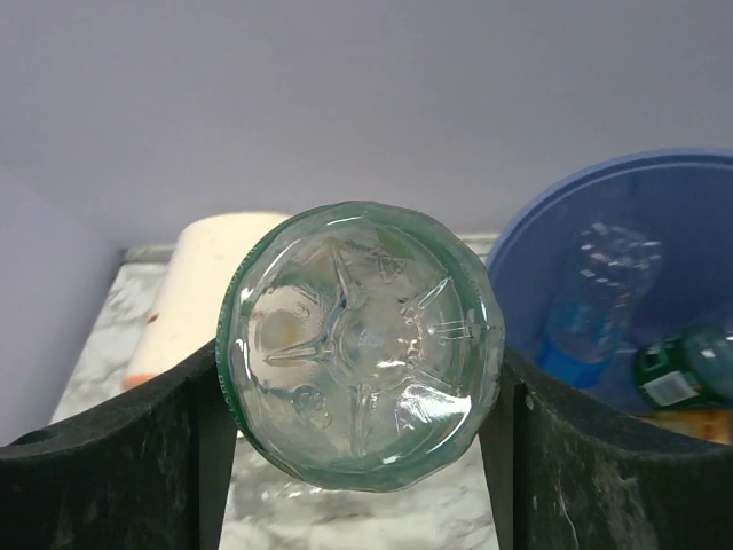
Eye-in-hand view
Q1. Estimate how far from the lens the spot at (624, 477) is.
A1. ~5.4 cm

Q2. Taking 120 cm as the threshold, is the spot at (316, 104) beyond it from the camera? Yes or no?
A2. no

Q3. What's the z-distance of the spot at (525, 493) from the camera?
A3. ~9.1 cm

